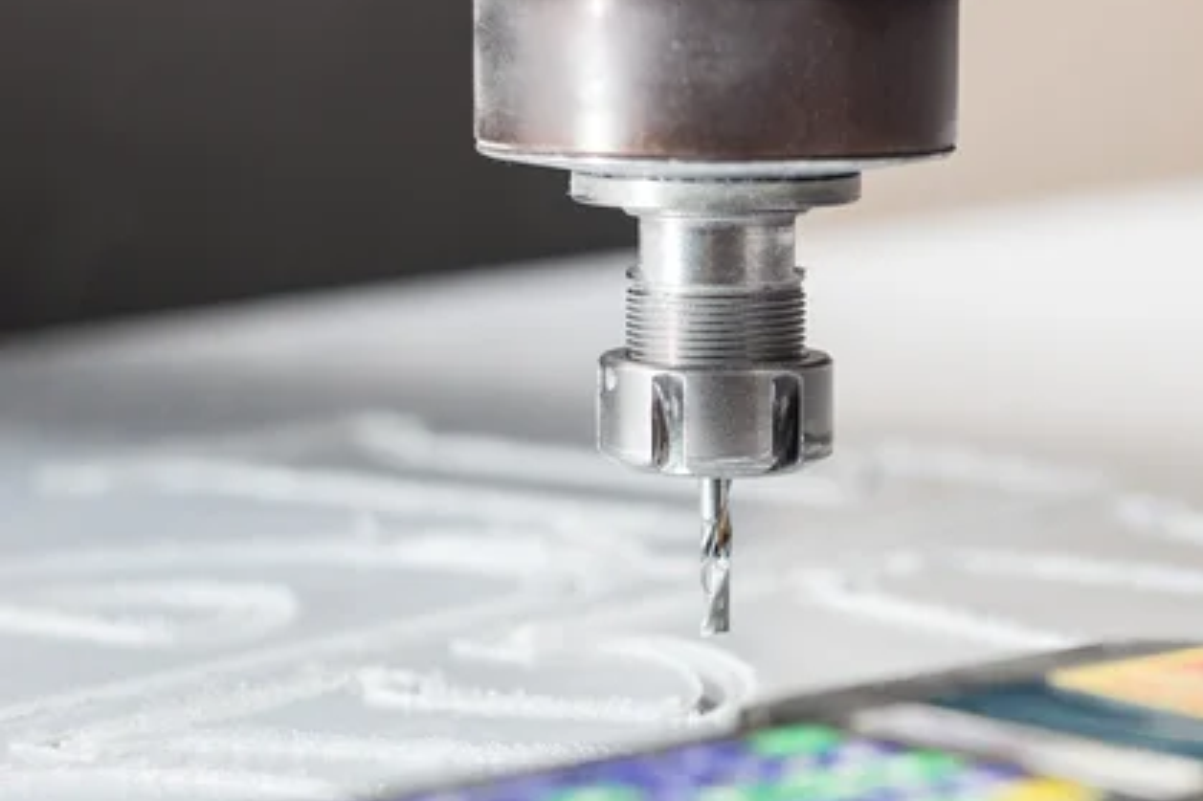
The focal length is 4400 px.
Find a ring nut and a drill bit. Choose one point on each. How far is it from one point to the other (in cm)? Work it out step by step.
Ring nut: at (716, 417), depth ~ 67.2 cm
Drill bit: at (716, 552), depth ~ 71.6 cm
Gap across the image ~ 2.1 cm
Depth gap = 71.6 - 67.2 = 4.4 cm
Distance = sqrt(gap across the image**2 + depth gap**2) = sqrt(2.1**2 + 4.4**2) = 4.9 cm
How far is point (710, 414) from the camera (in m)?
0.672
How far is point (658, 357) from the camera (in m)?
0.678
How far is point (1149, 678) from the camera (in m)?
0.604
